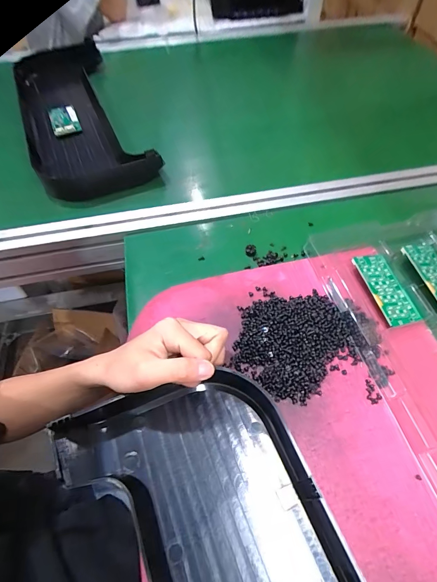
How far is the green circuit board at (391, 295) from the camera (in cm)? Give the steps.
Opposite edges: (365, 255), (408, 324)
Physical span ≈ 9.5 cm
Span in the image = √((408 - 365)² + (324 - 255)²) = 81 px
Focal length ≈ 320 px
Distance from the camera = focal length · physical span / span in the image = 320 · 9.5 / 81 = 37.5 cm
